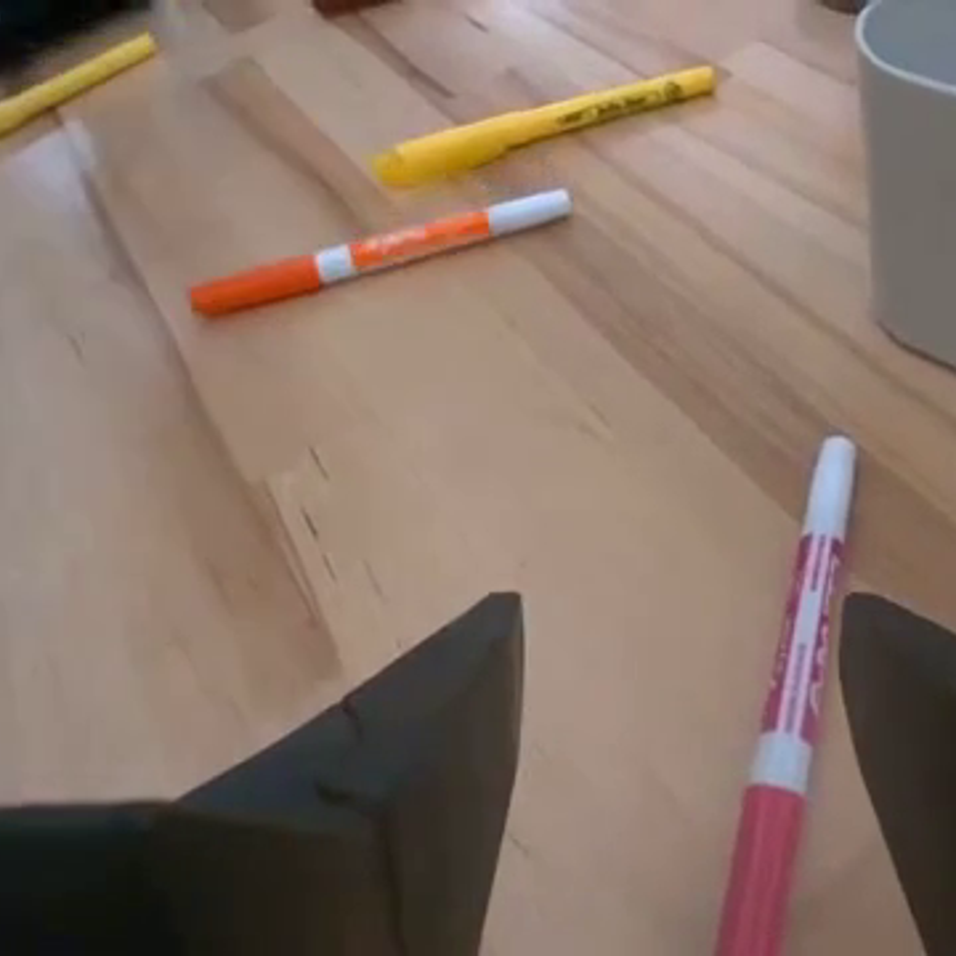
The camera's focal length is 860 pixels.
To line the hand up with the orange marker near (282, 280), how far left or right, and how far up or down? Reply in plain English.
About 4.9 in left and 0.7 in up.
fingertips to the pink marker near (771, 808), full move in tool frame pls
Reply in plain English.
It's 0.8 in right, 2.4 in down and 1.5 in forward.
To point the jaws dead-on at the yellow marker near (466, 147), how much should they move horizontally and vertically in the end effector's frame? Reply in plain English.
Approximately 2.6 in left and 2.4 in up.
